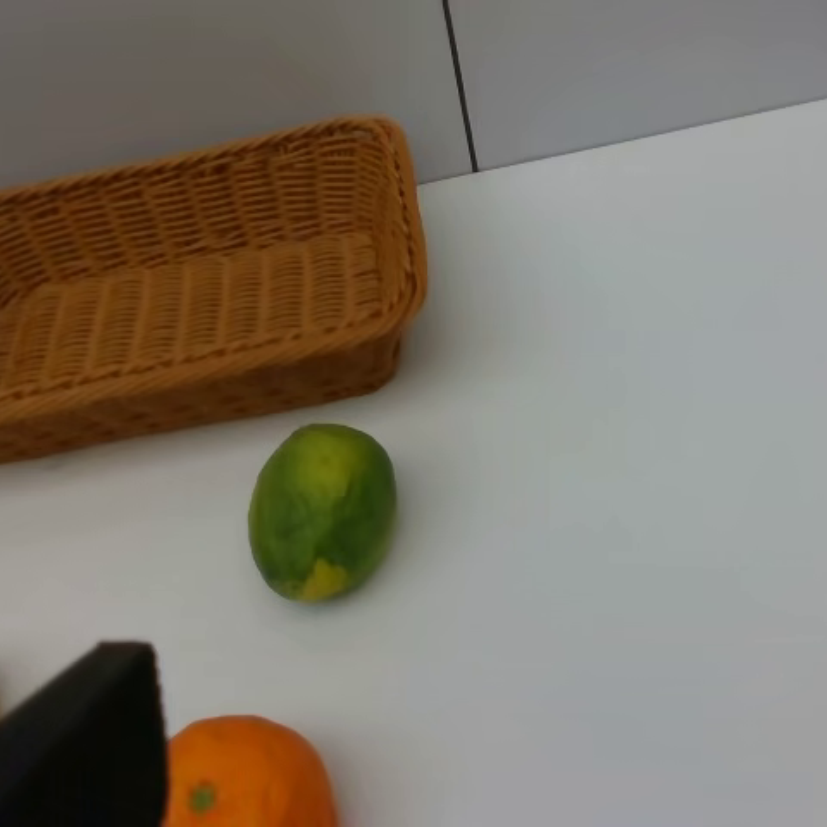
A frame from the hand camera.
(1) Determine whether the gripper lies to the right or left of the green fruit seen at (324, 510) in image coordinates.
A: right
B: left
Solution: A
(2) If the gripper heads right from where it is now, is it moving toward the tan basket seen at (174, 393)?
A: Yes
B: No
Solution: B
